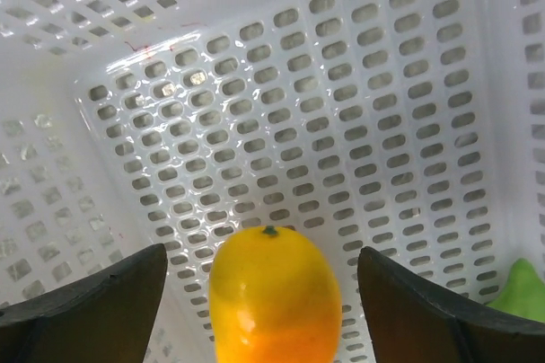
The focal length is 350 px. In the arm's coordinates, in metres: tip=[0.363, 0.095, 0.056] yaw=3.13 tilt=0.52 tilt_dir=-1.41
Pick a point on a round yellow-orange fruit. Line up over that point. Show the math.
Round yellow-orange fruit: pixel (274, 287)
Spot straight below the gripper: (259, 254)
Gap right in the picture ≈ 0.007 m
Gap up in the picture ≈ -0.009 m
Picture right, in the arm's axes = (cos(yaw), sin(yaw)) = (cos(3.13), sin(3.13)) = (-1.000, 0.012)
Picture up, in the arm's axes = (-sin(yaw), cos(yaw)) = (-0.012, -1.000)
Move = gap right * picture right + gap up * picture up = 0.007 * (-1.000, 0.012) + (-0.009) * (-0.012, -1.000) = (-0.007, 0.009) m
Goal = tip + move = (0.363, 0.095) + (-0.007, 0.009) = (0.356, 0.104) m
Length of the move = sqrt((-0.007)^2 + 0.009^2) = 0.011 m
Already lined up (within 0.02 m)? 0.011 < 0.02, so yes
